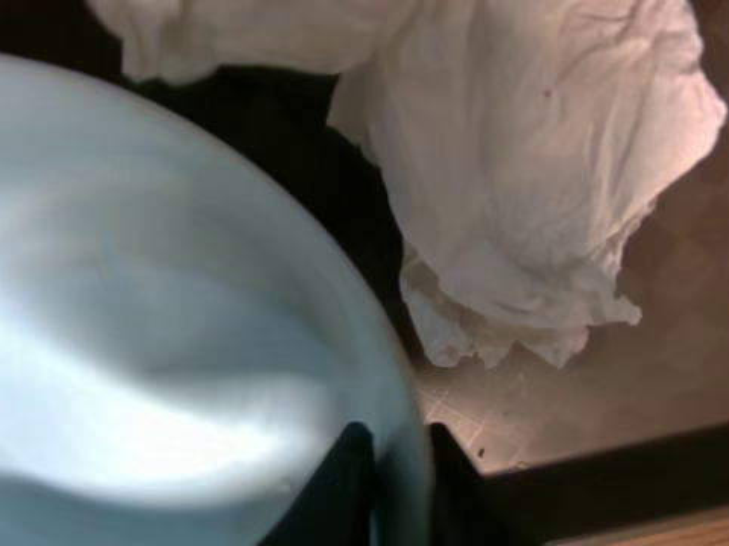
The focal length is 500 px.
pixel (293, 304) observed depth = 10.4 centimeters.
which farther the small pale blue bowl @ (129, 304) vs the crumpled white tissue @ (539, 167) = The small pale blue bowl.
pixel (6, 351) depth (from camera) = 11.2 centimeters.
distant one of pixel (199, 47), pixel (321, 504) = Pixel (199, 47).
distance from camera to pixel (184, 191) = 9.9 centimeters.
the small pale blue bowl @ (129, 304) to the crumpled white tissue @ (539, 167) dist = 8.8 centimeters.
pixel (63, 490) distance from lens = 11.9 centimeters.
